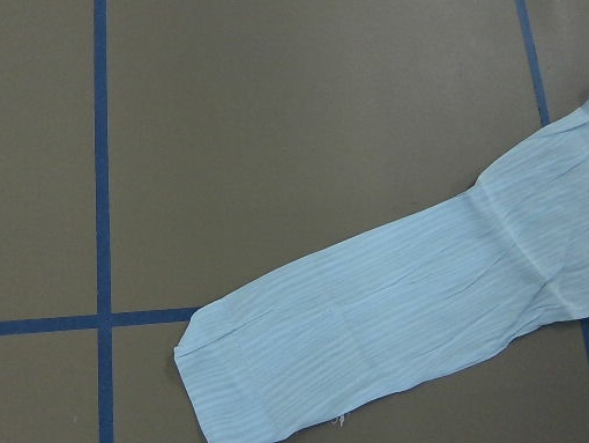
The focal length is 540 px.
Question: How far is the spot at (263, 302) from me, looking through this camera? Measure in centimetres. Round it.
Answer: 42

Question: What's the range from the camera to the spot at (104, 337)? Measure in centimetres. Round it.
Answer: 39

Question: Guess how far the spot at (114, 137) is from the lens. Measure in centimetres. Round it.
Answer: 43

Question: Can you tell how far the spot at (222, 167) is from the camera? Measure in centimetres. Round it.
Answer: 44

